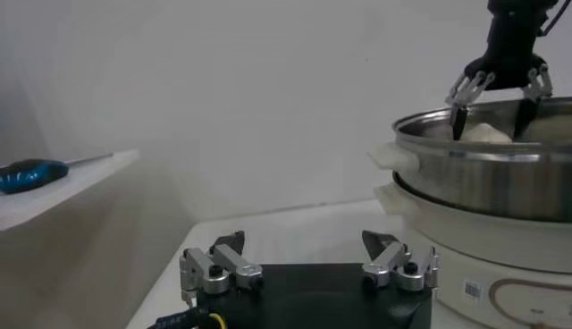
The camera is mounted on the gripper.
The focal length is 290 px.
Which one is less deep in the scene, point column 200, row 111 or point column 542, row 130?
Point column 542, row 130.
